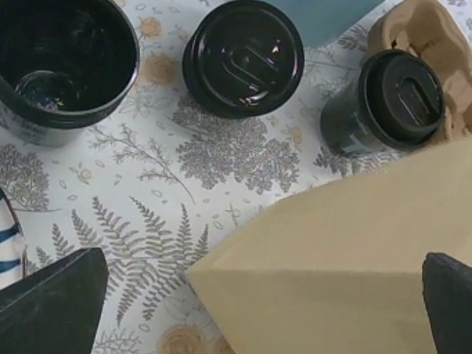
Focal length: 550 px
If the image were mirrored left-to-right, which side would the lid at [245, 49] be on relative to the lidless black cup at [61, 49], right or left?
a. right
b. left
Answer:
b
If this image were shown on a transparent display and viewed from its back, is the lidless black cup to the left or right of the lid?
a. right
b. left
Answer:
a
